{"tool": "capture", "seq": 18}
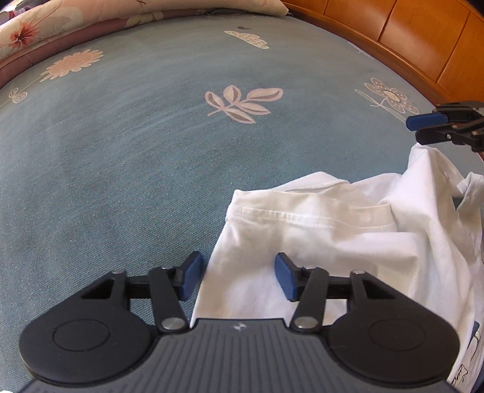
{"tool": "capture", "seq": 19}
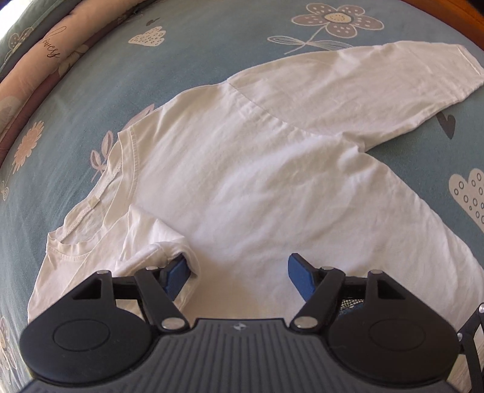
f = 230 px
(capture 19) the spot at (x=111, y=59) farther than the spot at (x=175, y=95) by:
100 mm
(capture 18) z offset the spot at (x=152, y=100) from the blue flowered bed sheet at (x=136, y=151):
44 mm
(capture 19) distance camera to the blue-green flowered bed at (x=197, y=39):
294 mm
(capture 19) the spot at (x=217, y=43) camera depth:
278 mm
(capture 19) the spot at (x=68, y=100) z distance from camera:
349 mm
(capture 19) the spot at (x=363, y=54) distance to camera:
212 mm
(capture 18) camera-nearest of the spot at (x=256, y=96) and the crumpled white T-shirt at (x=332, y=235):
The crumpled white T-shirt at (x=332, y=235)
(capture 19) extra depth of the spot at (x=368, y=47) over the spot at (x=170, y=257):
77 mm
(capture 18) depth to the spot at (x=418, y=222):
121 mm
